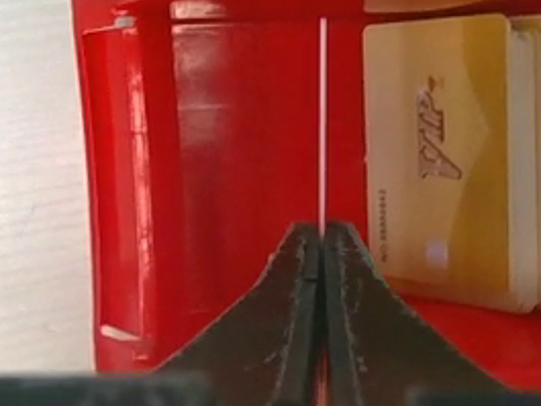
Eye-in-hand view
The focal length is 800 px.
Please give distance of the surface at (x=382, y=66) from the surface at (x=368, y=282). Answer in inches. 6.4 in
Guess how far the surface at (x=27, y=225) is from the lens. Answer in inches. 10.7 in
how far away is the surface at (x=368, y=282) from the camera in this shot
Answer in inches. 4.5 in
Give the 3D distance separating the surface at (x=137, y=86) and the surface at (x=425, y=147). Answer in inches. 3.7 in
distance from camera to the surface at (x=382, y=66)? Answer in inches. 10.3 in
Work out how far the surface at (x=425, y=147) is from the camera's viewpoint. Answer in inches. 10.1 in
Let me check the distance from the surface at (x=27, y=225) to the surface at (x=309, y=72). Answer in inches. 4.2 in
